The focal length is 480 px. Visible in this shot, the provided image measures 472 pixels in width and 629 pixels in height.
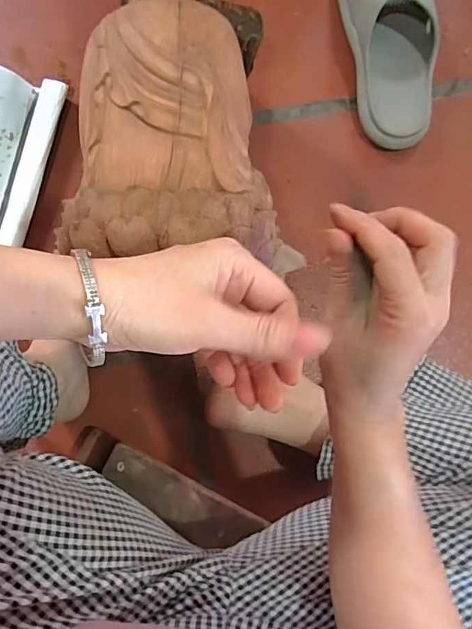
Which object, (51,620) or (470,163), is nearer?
(51,620)

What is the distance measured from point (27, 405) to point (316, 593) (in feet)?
0.958

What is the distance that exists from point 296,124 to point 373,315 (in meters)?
0.415

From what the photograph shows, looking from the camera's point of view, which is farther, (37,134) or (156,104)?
(37,134)

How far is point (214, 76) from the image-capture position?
40.8 centimetres

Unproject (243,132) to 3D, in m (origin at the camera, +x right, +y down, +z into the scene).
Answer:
(0.005, -0.159, 0.430)

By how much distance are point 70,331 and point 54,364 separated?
0.969ft

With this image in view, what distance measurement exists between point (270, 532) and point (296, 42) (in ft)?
1.934

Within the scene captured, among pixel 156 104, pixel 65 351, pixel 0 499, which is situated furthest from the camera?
pixel 65 351

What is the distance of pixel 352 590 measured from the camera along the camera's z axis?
1.076ft

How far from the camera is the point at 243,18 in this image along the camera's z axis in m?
0.499

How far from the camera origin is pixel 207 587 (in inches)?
14.44

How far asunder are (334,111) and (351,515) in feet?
1.619

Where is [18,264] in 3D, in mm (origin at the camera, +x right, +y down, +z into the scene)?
(-95, -22, 203)

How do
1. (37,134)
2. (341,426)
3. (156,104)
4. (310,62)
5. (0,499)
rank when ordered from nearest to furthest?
(0,499), (341,426), (156,104), (37,134), (310,62)

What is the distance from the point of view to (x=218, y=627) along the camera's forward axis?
13.04 inches

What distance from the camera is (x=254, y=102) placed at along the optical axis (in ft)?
2.041

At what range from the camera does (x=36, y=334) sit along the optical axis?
0.213 meters

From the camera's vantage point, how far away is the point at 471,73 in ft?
2.113

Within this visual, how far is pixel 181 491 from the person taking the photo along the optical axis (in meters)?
0.494

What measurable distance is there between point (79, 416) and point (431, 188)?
1.707 feet

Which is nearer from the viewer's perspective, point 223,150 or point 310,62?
point 223,150

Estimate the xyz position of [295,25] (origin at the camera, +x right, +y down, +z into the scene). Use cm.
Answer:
(7.4, -37.1, 64.1)
